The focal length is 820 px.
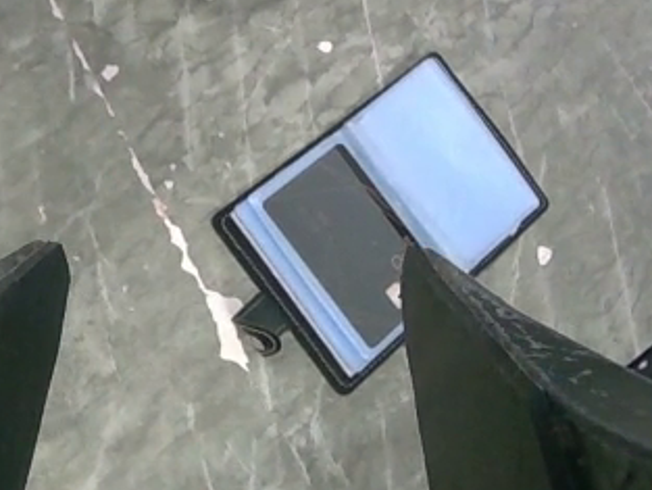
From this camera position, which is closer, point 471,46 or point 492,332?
point 492,332

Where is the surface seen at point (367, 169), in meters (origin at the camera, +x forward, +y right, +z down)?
(0.402, 0.020, -0.037)

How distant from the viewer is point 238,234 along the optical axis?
1.240 ft

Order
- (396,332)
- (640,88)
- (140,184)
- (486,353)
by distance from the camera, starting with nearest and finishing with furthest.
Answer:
1. (486,353)
2. (140,184)
3. (396,332)
4. (640,88)

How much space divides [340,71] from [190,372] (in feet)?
0.553

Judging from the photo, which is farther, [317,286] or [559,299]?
[559,299]

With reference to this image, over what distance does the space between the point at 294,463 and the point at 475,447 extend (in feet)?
0.951

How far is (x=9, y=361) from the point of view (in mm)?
117

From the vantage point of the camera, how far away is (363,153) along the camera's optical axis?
403 millimetres

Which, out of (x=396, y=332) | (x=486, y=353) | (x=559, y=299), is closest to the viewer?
(x=486, y=353)

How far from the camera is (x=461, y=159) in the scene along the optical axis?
417 millimetres

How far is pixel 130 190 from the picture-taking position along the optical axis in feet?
1.212

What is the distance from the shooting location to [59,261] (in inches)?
5.84

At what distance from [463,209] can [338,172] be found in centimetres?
6.8

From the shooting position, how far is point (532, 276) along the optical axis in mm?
441

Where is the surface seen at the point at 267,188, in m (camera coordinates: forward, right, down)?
(0.384, -0.028, -0.027)

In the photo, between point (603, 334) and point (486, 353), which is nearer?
point (486, 353)

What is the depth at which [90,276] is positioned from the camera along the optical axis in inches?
14.09

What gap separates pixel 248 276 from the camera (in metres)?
0.384

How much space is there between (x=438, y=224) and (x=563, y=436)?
0.340 meters

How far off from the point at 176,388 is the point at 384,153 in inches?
5.92

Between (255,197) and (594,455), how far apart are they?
322 mm

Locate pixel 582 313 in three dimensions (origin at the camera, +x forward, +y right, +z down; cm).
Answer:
(44.9, 13.5, 3.5)
